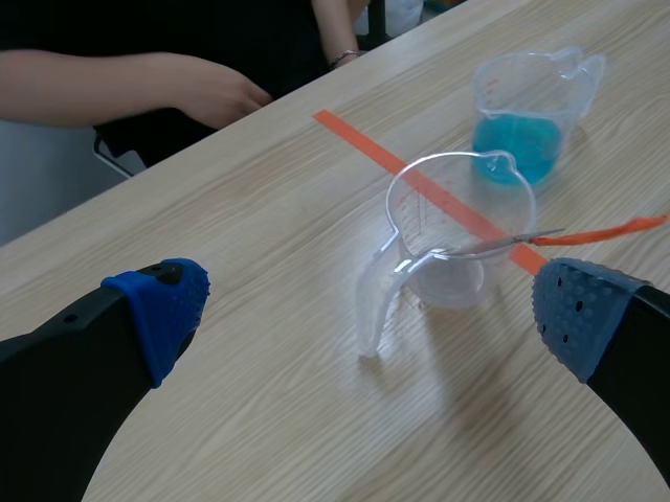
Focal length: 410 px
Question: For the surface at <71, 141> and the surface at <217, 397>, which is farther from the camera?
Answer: surface at <71, 141>

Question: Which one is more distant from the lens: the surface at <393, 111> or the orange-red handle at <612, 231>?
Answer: surface at <393, 111>

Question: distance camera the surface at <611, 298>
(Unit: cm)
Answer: 8.2

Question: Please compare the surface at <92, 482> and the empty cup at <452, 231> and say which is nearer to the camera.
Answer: surface at <92, 482>

